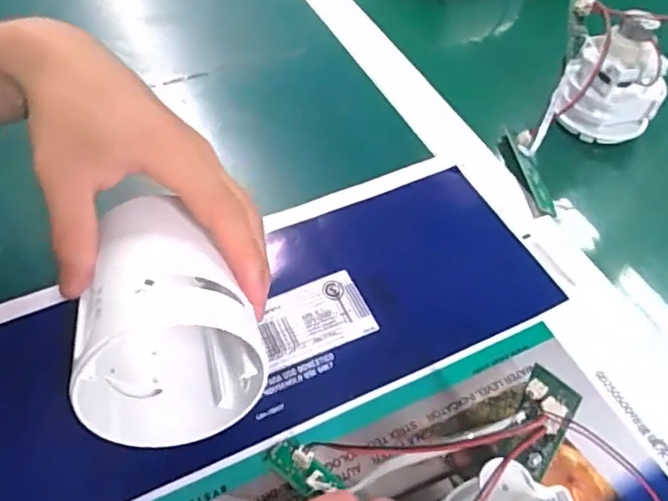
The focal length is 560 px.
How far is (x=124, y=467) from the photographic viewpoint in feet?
0.885

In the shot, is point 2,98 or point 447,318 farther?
point 447,318

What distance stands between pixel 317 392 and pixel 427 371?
60 mm

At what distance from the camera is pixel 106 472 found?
26.9 centimetres

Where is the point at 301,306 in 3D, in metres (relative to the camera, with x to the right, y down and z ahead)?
(-0.018, 0.032, 0.324)

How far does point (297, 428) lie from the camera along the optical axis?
0.279 m

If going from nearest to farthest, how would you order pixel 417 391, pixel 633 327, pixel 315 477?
pixel 315 477 < pixel 417 391 < pixel 633 327

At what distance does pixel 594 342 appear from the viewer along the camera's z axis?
0.310 meters

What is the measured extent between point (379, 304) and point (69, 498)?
7.21 inches

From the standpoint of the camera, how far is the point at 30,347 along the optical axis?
311mm

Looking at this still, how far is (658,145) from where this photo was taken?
73.1 centimetres

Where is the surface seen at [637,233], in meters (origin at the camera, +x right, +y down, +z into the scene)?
(0.436, -0.024, 0.810)

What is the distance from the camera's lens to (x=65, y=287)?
249 mm

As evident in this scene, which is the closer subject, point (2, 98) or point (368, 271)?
point (2, 98)

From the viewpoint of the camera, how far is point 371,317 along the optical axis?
31.9 cm

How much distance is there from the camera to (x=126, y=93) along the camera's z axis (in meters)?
0.248

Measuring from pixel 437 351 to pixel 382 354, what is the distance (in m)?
0.030

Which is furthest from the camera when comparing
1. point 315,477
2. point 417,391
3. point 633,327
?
point 633,327

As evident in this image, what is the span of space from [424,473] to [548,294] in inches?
4.97

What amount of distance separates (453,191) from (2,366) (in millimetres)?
285

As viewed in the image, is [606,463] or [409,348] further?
[409,348]

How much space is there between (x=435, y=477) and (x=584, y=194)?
2.210ft

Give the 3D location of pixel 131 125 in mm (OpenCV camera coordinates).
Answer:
(-88, -54, 245)
